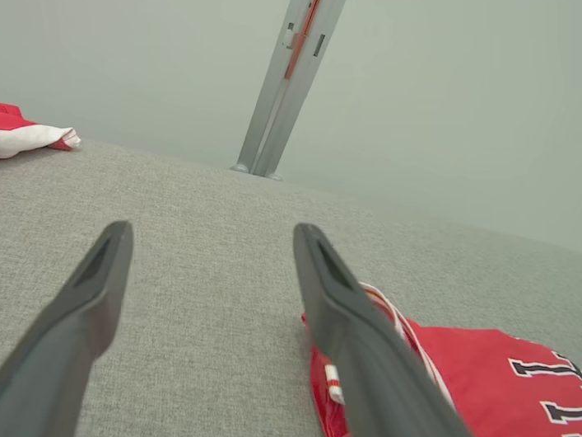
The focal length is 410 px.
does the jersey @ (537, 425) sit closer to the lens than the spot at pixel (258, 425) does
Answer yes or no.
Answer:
no
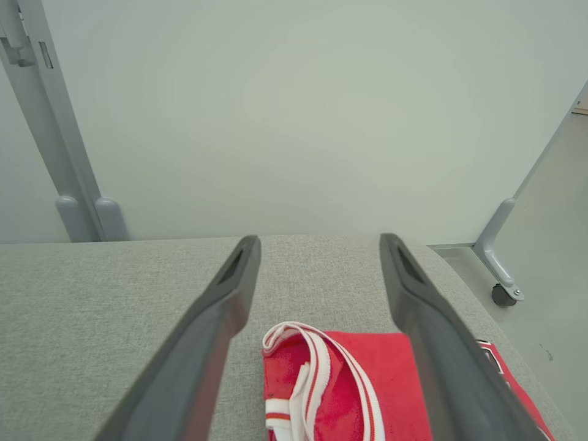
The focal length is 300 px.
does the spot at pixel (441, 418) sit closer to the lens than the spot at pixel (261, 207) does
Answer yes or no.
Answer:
yes
